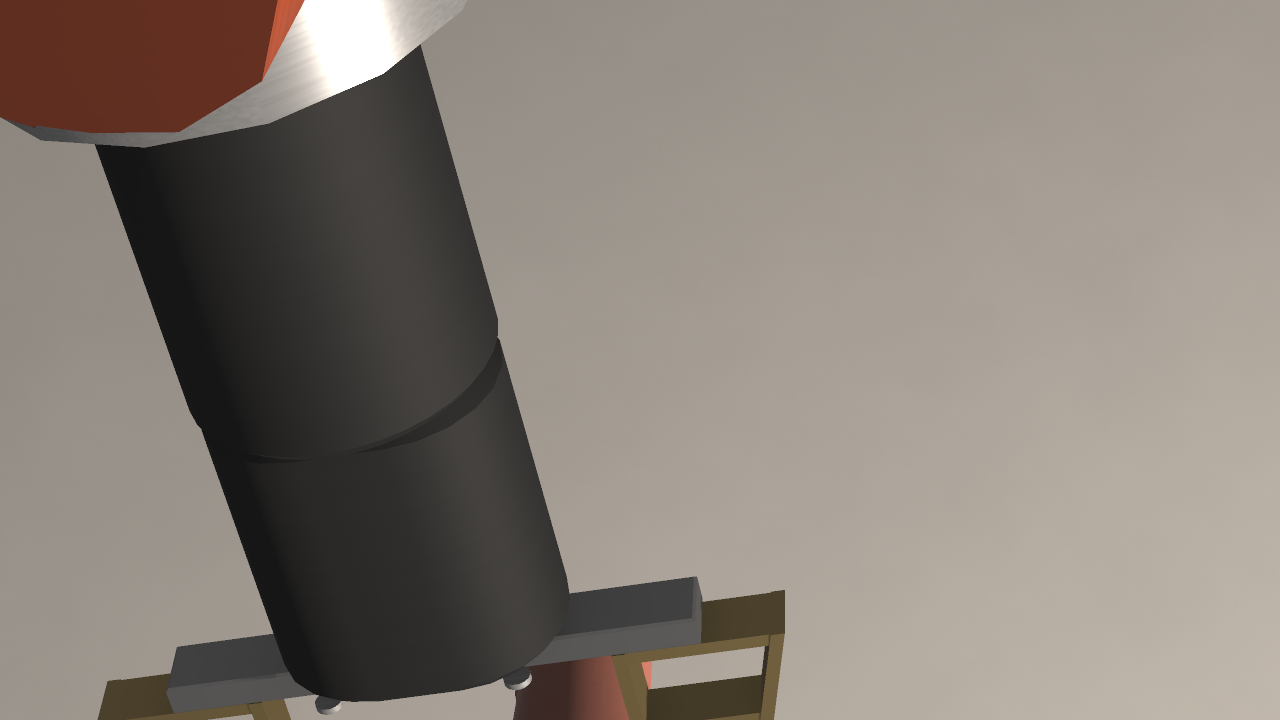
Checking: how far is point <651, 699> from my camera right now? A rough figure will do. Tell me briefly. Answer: It's about 0.59 m away.
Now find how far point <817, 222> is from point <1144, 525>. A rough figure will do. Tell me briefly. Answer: approx 0.17 m
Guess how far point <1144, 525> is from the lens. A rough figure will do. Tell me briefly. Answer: Its depth is about 1.13 m.
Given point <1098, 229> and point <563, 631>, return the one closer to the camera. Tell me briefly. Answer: Point <563, 631>, by the look of it.
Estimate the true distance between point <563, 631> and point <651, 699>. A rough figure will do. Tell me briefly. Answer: They're about 0.03 m apart.
